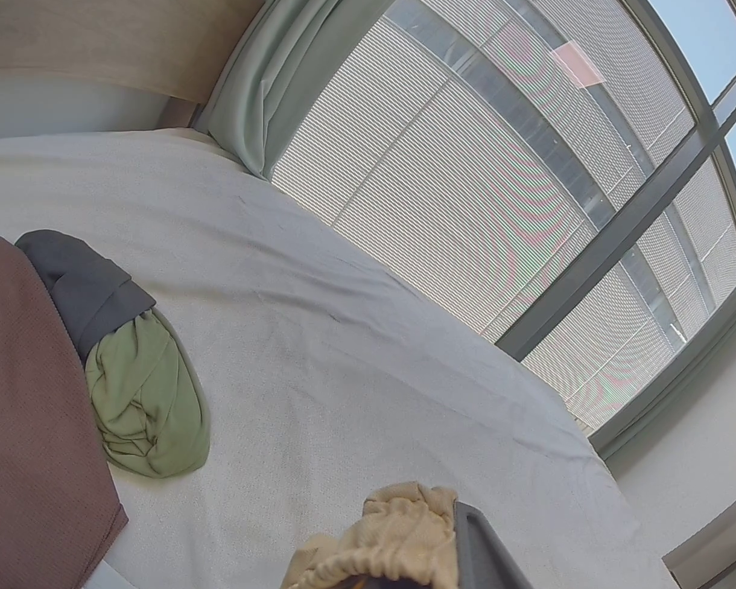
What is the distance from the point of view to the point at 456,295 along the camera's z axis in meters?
1.36

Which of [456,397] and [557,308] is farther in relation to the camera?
[557,308]

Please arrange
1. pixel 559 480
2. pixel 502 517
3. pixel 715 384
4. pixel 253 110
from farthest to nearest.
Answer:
pixel 715 384, pixel 253 110, pixel 559 480, pixel 502 517

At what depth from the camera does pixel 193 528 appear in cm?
17.9

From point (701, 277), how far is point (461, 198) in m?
1.56

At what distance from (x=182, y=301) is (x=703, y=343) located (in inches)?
90.48

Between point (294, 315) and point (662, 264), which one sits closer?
point (294, 315)

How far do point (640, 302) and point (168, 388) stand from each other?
1.88 metres

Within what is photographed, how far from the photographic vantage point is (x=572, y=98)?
3.352 ft

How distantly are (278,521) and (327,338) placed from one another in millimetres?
309

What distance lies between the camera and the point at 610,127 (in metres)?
1.05

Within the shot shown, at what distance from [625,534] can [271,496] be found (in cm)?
92.2

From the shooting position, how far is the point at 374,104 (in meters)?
1.06

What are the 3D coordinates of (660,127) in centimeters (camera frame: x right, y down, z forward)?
(133.1, -89.8, 102.0)

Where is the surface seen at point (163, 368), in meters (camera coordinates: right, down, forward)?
(-0.177, 0.056, 0.246)

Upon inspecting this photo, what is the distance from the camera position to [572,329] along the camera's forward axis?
1.31 metres

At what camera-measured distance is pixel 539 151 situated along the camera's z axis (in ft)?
3.67

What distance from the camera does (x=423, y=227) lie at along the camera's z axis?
1241 millimetres

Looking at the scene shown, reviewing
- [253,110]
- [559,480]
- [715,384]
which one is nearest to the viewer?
[559,480]

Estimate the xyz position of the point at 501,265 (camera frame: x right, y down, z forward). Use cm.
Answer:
(58.3, -14.1, 131.3)

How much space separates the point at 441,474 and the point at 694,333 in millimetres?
2148

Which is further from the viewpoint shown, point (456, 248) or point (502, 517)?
point (456, 248)

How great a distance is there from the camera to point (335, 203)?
1193 millimetres
